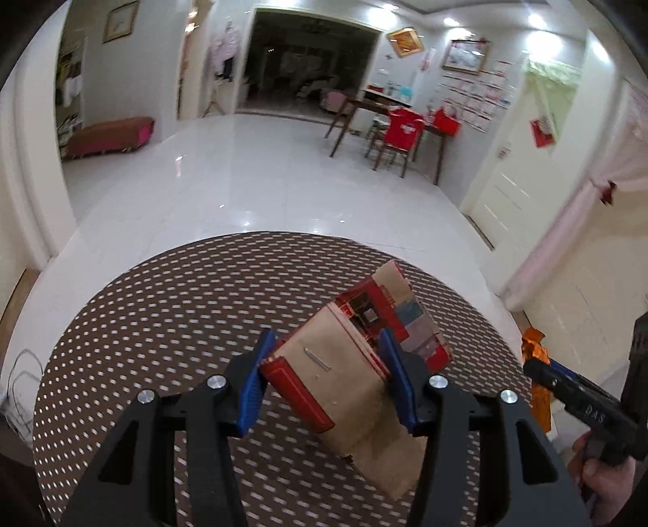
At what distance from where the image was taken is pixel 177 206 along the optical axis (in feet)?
4.562

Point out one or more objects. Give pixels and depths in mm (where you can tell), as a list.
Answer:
- paper bag (344, 384): 94 mm
- dotted tabletop (161, 316): 189 mm
- orange pouch (541, 408)

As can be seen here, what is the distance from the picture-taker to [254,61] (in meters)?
3.189

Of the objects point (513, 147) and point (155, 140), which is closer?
point (513, 147)

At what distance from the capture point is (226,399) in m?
0.071

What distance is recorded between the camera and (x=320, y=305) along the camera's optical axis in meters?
0.241

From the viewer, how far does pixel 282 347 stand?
9.5cm

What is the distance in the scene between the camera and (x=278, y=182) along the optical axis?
1.876 m

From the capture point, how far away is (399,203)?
7.096 ft

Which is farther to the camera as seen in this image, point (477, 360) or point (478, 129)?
point (478, 129)

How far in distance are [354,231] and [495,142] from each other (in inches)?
73.45

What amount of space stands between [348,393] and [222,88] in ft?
14.410

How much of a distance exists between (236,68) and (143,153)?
2.161 metres

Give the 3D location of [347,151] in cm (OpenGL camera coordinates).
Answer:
(28.8, 149.2, -288.2)

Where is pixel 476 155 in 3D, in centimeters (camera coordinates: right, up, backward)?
(166.5, 125.8, -215.7)

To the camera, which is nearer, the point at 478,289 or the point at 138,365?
the point at 138,365

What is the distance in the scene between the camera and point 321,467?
0.141m

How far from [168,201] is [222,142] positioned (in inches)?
51.42
